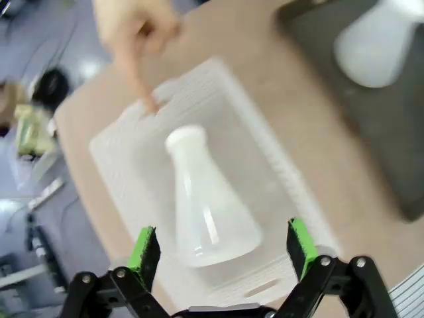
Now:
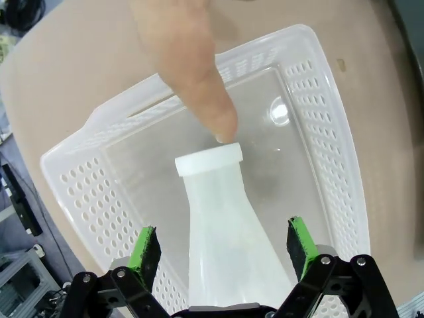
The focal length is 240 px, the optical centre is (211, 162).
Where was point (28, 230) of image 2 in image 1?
[57, 288]
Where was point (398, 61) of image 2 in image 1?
[307, 64]
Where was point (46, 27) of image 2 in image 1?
[92, 83]
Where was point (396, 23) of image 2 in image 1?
[301, 41]
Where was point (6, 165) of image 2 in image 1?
[40, 227]
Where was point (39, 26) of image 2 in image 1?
[87, 83]
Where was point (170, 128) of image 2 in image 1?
[167, 133]
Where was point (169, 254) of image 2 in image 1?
[170, 224]
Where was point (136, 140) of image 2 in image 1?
[148, 143]
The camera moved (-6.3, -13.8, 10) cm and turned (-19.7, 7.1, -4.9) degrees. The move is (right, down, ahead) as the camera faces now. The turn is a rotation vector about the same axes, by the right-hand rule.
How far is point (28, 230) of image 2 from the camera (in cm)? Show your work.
Same point in image 1: (57, 288)
Lens distortion: too large to triangulate
Depth ≈ 133.0 cm
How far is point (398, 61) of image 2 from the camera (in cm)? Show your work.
Same point in image 1: (307, 64)
Lens distortion: too large to triangulate
Depth ≈ 17.2 cm
